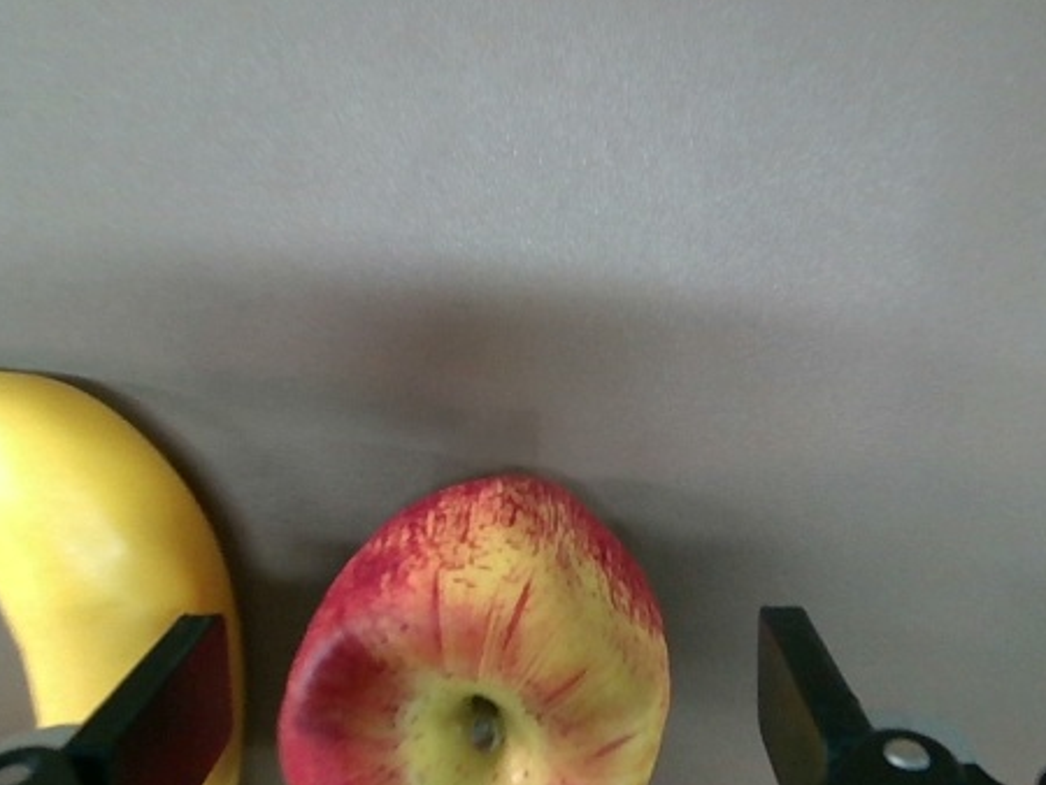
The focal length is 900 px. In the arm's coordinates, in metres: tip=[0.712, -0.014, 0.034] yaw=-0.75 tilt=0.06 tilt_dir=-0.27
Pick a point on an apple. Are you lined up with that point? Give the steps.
Apple: at (479, 688)
Where the gripper would land: (499, 631)
Gap right in the picture ≈ -0.004 m
Gap up in the picture ≈ -0.005 m
Picture right, in the arm's axes = (cos(yaw), sin(yaw)) = (cos(-0.75), sin(-0.75)) = (0.732, -0.682)
Picture up, in the arm's axes = (-sin(yaw), cos(yaw)) = (0.682, 0.732)
Move = gap right × picture right + gap up × picture up = -0.004 × (0.732, -0.682) + (-0.005) × (0.682, 0.732) = (-0.006, -0.001) m
New position = tip + move = (0.712, -0.014) + (-0.006, -0.001) = (0.706, -0.015) m
Distance to move = √((-0.006)² + (-0.001)²) = 0.006 m
Lined up (within 0.02 m)? 0.006 < 0.02, so yes
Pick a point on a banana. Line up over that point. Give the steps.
Banana: at (61, 537)
Where the gripper would land: (499, 631)
Gap right in the picture ≈ -0.085 m
Gap up in the picture ≈ 0.015 m
Picture right, in the arm's axes = (cos(yaw), sin(yaw)) = (cos(-0.75), sin(-0.75)) = (0.732, -0.682)
Picture up, in the arm's axes = (-sin(yaw), cos(yaw)) = (0.682, 0.732)
Move = gap right × picture right + gap up × picture up = -0.085 × (0.732, -0.682) + 0.015 × (0.682, 0.732) = (-0.052, 0.069) m
New position = tip + move = (0.712, -0.014) + (-0.052, 0.069) = (0.660, 0.055) m
Distance to move = √((-0.052)² + 0.069²) = 0.086 m
Lined up before the move (within 0.02 m)? 0.086 ≥ 0.02, so no
